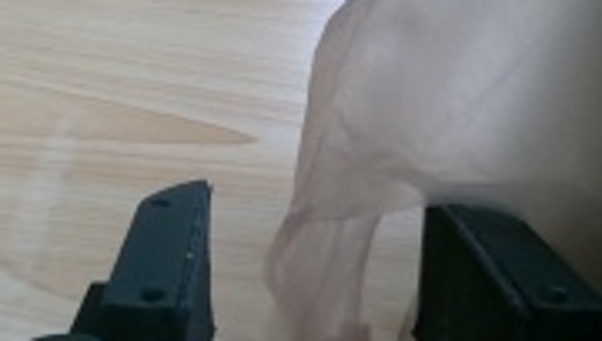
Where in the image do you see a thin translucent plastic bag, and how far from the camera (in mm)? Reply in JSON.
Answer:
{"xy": [580, 15], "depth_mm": 88}

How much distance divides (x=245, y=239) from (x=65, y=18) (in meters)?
0.097

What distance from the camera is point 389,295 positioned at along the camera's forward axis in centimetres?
18.0

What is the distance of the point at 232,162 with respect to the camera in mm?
200

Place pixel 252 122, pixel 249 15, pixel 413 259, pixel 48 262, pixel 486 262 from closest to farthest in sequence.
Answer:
1. pixel 486 262
2. pixel 48 262
3. pixel 413 259
4. pixel 252 122
5. pixel 249 15

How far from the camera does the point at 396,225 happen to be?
0.195 m

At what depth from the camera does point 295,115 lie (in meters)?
0.216

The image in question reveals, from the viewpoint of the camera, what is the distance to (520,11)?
9.1cm

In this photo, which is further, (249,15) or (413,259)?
(249,15)

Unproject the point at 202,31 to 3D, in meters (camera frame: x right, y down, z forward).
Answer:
(-0.032, -0.044, 0.233)

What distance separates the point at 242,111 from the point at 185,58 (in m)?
0.027

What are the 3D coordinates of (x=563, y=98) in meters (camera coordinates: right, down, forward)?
(0.032, -0.009, 0.091)

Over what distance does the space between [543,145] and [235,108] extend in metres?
0.132

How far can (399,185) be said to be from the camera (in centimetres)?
10.1

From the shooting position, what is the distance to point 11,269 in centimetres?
16.6

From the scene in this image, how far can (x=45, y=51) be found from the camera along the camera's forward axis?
0.701ft

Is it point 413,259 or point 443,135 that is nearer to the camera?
point 443,135
